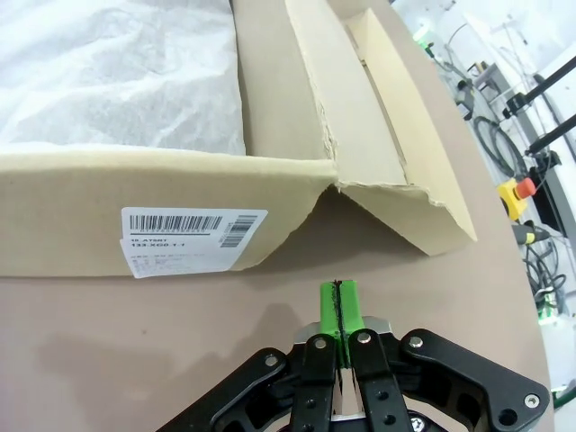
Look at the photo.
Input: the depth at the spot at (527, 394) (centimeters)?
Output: Its depth is about 6.3cm.
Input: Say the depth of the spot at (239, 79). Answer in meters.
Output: 0.193m.
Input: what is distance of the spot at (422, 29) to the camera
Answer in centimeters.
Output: It's roughly 64.3cm from the lens.
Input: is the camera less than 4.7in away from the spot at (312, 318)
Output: no
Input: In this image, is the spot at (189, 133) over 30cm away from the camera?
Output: no
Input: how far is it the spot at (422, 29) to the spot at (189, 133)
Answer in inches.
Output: Best guess: 29.5in.
